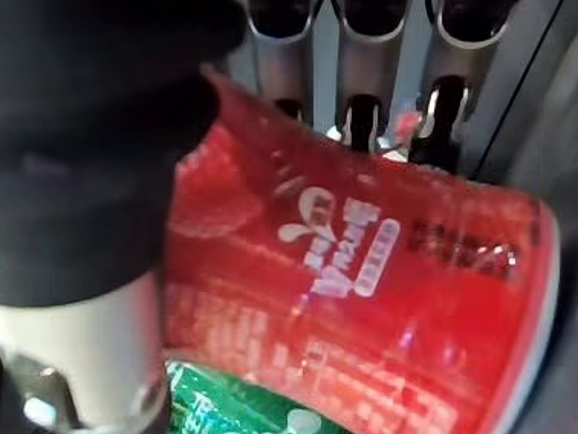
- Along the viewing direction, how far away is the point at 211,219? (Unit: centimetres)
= 9.1
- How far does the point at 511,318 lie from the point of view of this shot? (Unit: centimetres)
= 8.5
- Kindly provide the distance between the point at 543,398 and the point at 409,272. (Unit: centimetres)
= 3.2
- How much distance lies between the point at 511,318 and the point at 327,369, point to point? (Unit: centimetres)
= 3.5
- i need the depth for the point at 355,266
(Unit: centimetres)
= 9.0
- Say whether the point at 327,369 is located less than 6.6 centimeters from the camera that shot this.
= No.
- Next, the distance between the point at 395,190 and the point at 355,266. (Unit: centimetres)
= 1.8
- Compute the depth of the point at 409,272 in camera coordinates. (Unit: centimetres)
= 9.0
